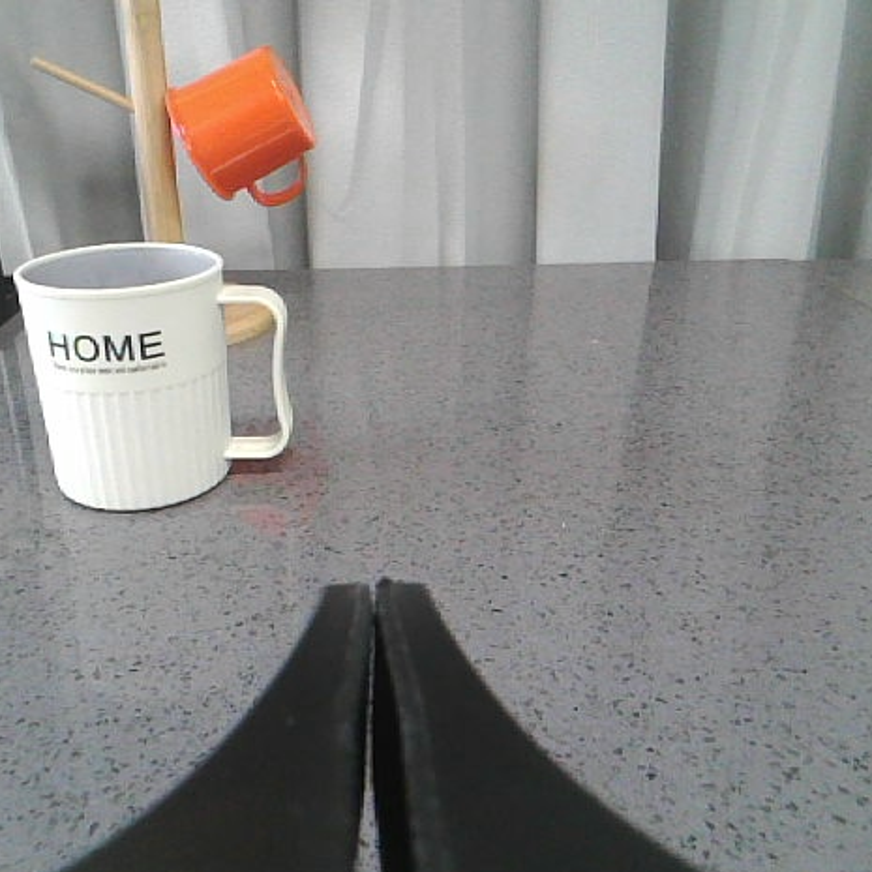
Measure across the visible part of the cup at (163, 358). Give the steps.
Actual size ≈ 11.9 cm
Edges: (140, 243), (191, 497)
Size in pixels = sqrt((191 - 140)^2 + (497 - 243)^2) = 259 px
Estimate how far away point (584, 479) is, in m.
0.41
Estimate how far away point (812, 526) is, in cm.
36.8
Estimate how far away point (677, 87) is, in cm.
70.6
